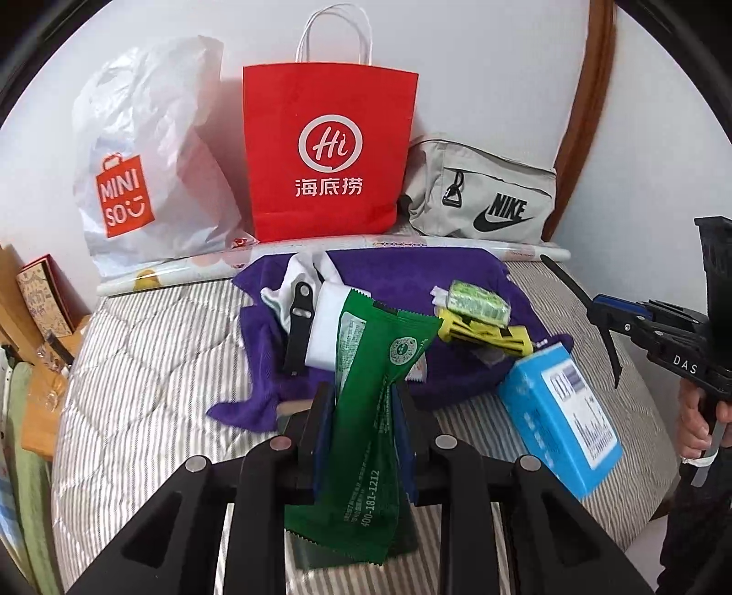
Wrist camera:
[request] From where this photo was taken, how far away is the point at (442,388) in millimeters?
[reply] 237 millimetres
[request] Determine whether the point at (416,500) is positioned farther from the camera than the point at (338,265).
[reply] No
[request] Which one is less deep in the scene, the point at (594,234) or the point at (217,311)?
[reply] The point at (217,311)
